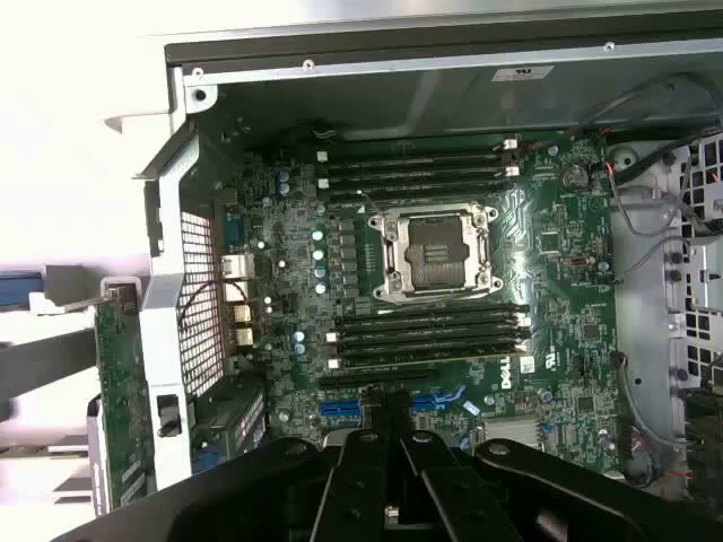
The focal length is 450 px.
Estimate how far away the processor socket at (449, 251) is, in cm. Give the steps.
True size ≈ 8.1 cm
Edge pixels: (384, 256), (488, 249)
Size in pixels = sqrt((488 - 384)^2 + (256 - 249)^2) = 104 px
Distance = focal length * true size / size in pixels = 450 * 8.1 / 104 = 35.0 cm
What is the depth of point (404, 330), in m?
0.349
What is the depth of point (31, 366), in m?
0.276
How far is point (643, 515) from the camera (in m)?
0.078
